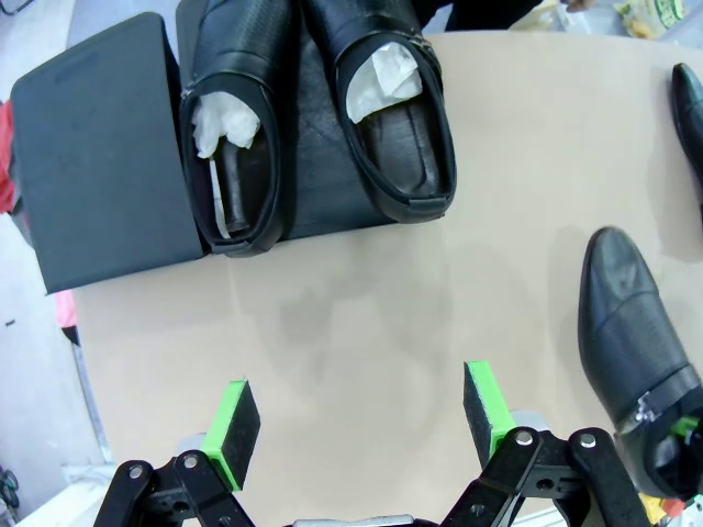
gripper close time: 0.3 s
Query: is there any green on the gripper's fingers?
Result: Yes, there is.
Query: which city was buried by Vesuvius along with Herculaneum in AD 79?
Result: Pompeii was buried in that eruption.
Query: How much distance separates the camera from the point at pixel 95,121 in cm?
Result: 31.3cm.
Query: In this image, is the point at 147,86 over 70cm away from the camera?
Result: No.
Query: Pick the nearer of the point at 28,323 and the point at 324,485.
Result: The point at 324,485.
Query: How far away does the point at 275,511 sit from the point where this was shot in cm?
Result: 41.5cm.
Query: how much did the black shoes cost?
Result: Can't tell the price from the photo.
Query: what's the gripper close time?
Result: 0.3 s
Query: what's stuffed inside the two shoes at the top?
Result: Crumpled white paper or tissue is inside them.
